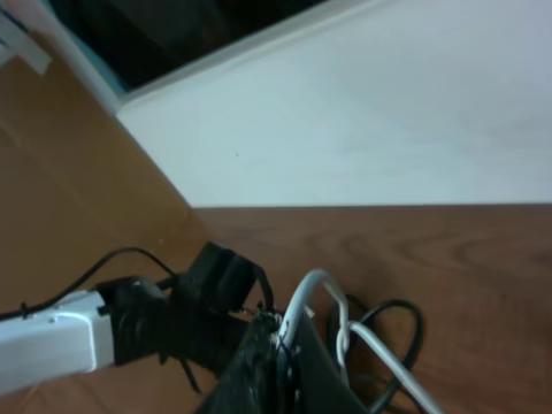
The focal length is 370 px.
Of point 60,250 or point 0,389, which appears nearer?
point 0,389

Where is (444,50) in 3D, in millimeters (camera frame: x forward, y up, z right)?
(475, 201, 216)

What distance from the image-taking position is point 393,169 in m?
0.660

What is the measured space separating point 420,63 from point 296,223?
1.434 feet

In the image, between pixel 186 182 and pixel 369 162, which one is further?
pixel 186 182

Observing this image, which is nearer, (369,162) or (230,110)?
(369,162)

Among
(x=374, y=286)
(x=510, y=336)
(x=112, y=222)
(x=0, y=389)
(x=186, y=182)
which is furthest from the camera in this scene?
(x=186, y=182)

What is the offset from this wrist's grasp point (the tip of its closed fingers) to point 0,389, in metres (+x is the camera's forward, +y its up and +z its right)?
(0.179, -0.102, -0.204)

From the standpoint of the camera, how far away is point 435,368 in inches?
18.37

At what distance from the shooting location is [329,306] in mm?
619

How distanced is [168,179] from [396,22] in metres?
0.831

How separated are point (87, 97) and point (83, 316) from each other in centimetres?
83.0

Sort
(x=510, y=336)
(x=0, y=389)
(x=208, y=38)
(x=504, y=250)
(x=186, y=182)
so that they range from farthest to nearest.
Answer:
(x=186, y=182)
(x=208, y=38)
(x=504, y=250)
(x=510, y=336)
(x=0, y=389)

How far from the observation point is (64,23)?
91.4cm

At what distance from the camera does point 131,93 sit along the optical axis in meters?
0.958

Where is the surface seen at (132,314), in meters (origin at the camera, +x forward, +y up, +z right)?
(0.329, -0.095, -0.127)

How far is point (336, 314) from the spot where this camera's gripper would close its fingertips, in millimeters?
533

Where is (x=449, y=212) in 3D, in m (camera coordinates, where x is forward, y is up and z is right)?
(0.640, -0.009, 0.296)

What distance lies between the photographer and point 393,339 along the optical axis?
522 millimetres

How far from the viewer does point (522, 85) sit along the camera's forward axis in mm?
460

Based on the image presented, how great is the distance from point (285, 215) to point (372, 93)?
0.390m

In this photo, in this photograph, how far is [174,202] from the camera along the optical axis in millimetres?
1146

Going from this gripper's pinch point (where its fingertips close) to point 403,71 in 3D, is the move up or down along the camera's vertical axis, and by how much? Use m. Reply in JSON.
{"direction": "up", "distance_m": 0.224}

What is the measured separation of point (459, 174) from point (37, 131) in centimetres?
92.1

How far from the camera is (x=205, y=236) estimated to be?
3.307ft

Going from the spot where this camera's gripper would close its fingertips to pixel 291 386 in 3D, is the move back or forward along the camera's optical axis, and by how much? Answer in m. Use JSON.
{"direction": "back", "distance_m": 0.032}

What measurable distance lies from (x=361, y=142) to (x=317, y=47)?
6.99 inches
